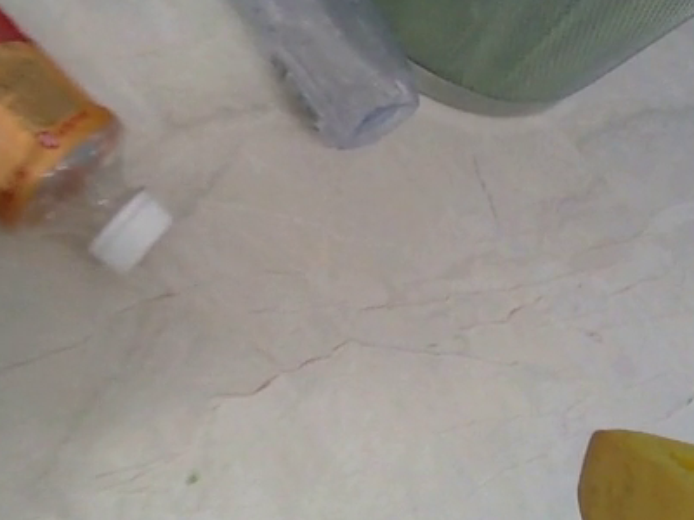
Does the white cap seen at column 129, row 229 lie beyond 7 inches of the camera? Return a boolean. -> true
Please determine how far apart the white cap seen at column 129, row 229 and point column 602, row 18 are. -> approximately 9.2 inches
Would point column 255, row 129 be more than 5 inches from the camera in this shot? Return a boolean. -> true
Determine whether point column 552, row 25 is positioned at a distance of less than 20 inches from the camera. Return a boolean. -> true
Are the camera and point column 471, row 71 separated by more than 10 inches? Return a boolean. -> true
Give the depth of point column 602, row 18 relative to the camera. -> approximately 12.5 inches
